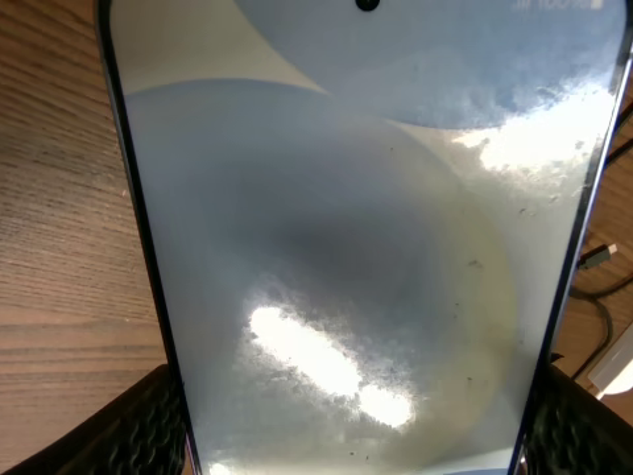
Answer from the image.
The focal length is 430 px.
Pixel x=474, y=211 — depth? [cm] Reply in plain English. The camera is 7.3 cm from pixel x=474, y=211.
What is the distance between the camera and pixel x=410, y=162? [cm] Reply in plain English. It's about 7.0 cm away.
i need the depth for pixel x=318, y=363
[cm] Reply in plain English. Somewhere near 8.6 cm.
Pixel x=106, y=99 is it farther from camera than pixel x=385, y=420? Yes.
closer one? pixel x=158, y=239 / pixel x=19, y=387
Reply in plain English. Pretty sure it's pixel x=158, y=239.
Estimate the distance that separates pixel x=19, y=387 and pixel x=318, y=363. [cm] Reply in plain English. That's roughly 24.1 cm.
